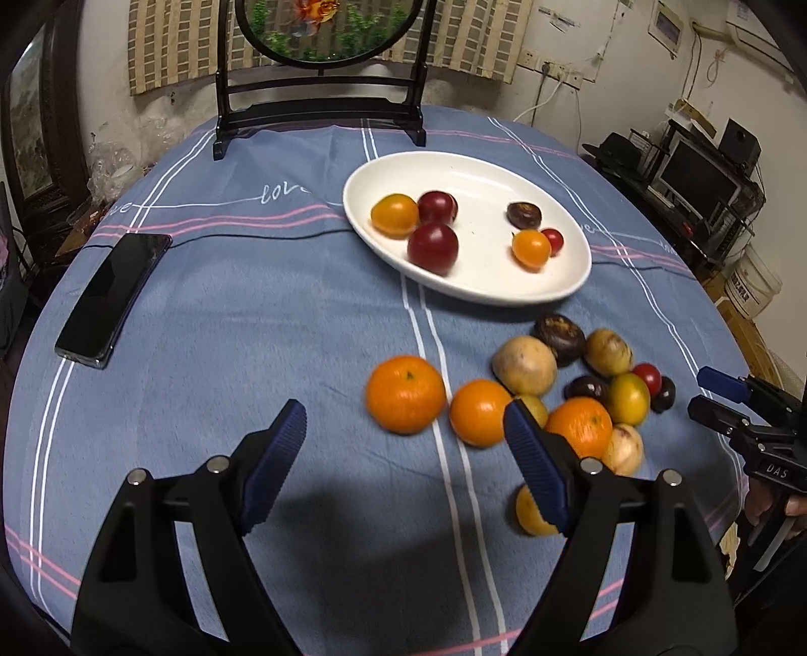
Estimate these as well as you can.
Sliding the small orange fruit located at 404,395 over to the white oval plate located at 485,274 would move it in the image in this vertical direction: up.
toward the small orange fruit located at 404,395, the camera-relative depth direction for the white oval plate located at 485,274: closer
